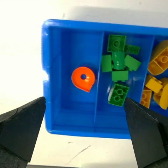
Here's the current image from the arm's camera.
the blue bin seen at 79,24 distance along gripper axis: 10.6 cm
the blue bin seen at 79,24 left/right from fingers: 0.9 cm to the left
